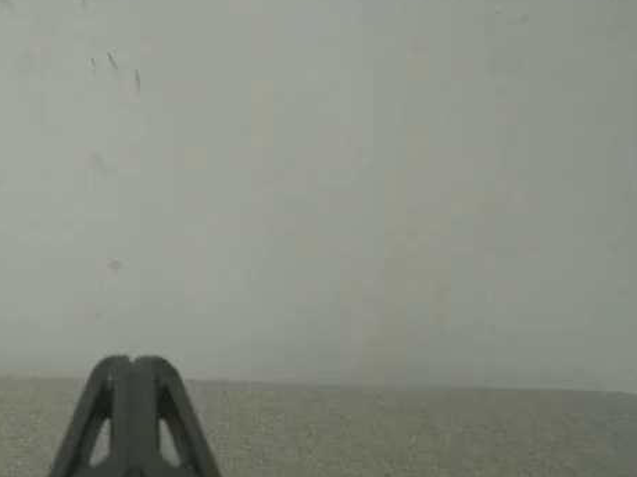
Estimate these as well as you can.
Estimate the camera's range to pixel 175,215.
51.5 cm
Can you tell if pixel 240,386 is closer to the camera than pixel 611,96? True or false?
true
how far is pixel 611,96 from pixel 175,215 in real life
31.0 cm
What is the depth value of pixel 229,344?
55.5 cm
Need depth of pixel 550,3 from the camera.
50.4 cm
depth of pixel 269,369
56.9 cm
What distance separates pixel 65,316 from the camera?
52.4 cm
